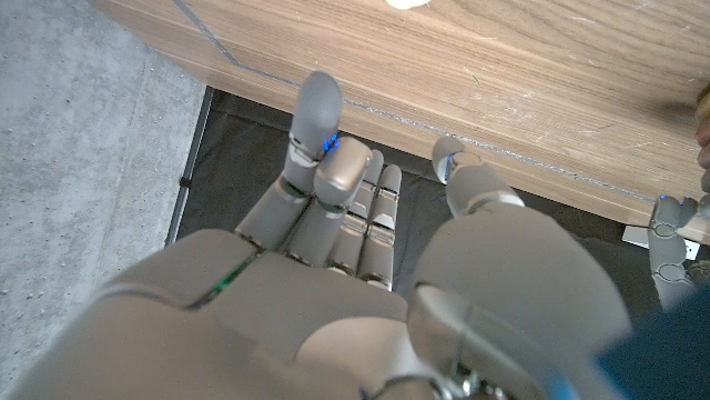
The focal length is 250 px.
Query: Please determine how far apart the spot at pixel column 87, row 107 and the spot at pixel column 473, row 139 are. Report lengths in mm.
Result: about 702 mm
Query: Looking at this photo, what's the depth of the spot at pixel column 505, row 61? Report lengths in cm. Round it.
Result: about 23 cm
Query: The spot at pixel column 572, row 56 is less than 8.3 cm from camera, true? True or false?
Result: false
